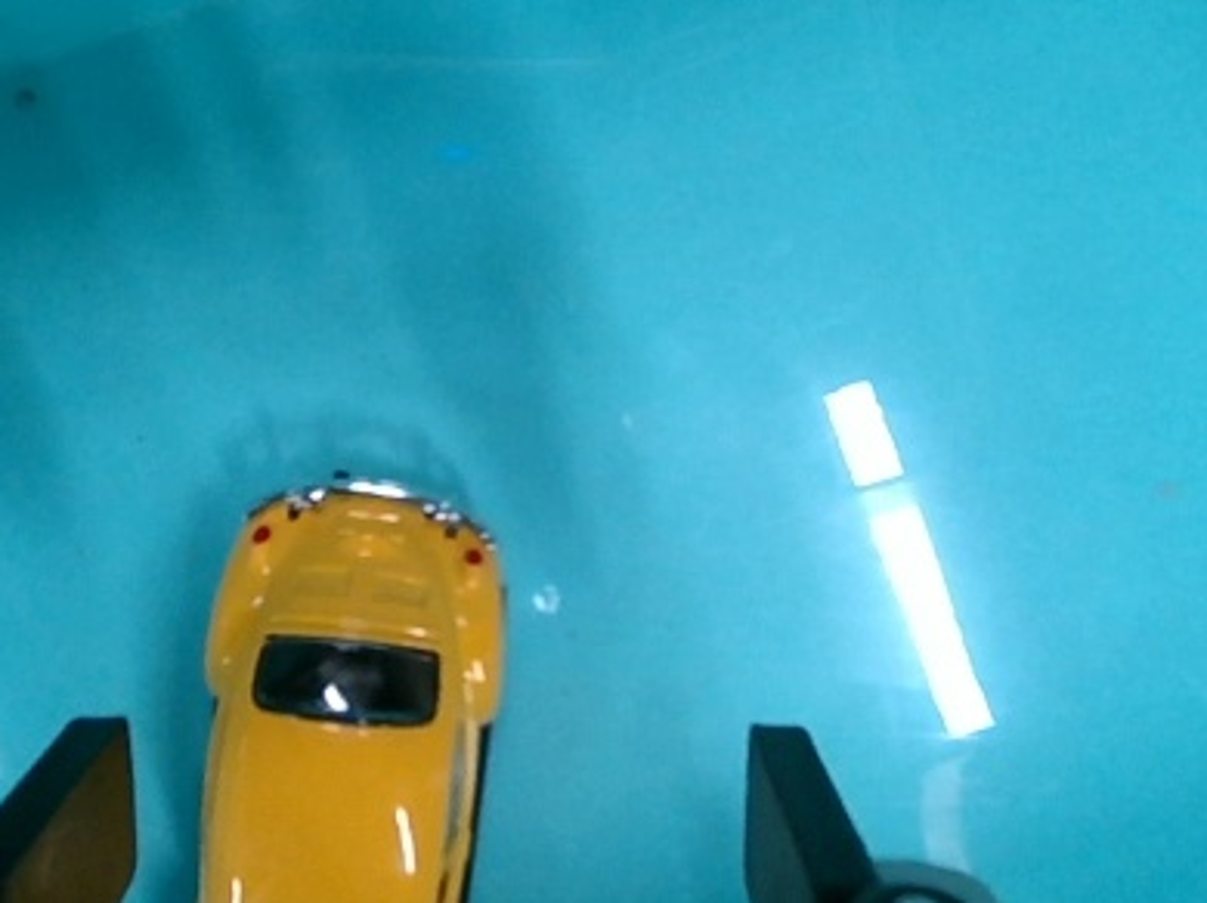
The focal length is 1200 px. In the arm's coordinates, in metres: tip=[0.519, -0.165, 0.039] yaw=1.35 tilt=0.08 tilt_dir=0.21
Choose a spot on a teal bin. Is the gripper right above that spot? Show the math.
Teal bin: pixel (812, 94)
Going straight down, the gripper lands at: (450, 736)
Gap right in the image: about 0.060 m
Gap up in the image: about 0.089 m
Image right, in the arm's axes = (cos(yaw), sin(yaw)) = (cos(1.35), sin(1.35)) = (0.219, 0.976)
Image up, in the arm's axes = (-sin(yaw), cos(yaw)) = (-0.976, 0.219)
Move = gap right * image right + gap up * image up = 0.060 * (0.219, 0.976) + 0.089 * (-0.976, 0.219) = (-0.074, 0.078) m
Target = tip + move = (0.519, -0.165) + (-0.074, 0.078) = (0.445, -0.087) m
Distance to move = sqrt((-0.074)^2 + 0.078^2) = 0.108 m
Lined up (within 0.02 m)? 0.108 >= 0.02, so no
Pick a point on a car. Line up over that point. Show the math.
Car: pixel (357, 616)
Going straight down, the gripper lands at: (450, 736)
Gap right in the image: about -0.013 m
Gap up in the image: about 0.016 m
Image right, in the arm's axes = (cos(yaw), sin(yaw)) = (cos(1.35), sin(1.35)) = (0.219, 0.976)
Image up, in the arm's axes = (-sin(yaw), cos(yaw)) = (-0.976, 0.219)
Move = gap right * image right + gap up * image up = -0.013 * (0.219, 0.976) + 0.016 * (-0.976, 0.219) = (-0.018, -0.009) m
Target = tip + move = (0.519, -0.165) + (-0.018, -0.009) = (0.501, -0.174) m
Distance to move = sqrt((-0.018)^2 + (-0.009)^2) = 0.02012 m
Lined up to begin with (within 0.02 m)? 0.02012 >= 0.02, so no
